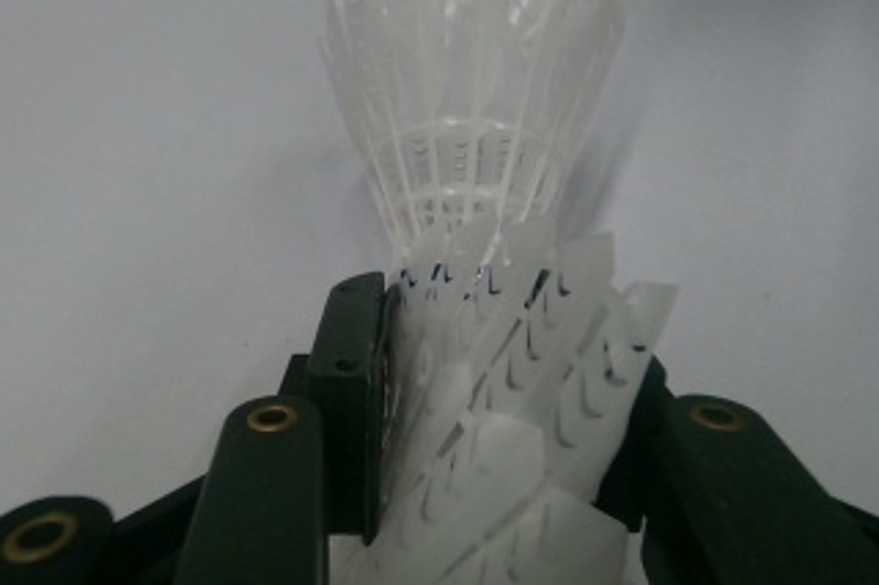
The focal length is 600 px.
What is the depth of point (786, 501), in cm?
5.8
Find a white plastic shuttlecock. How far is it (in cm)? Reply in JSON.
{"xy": [468, 48], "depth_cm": 9.8}
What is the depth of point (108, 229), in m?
0.158
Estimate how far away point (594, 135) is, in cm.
15.7
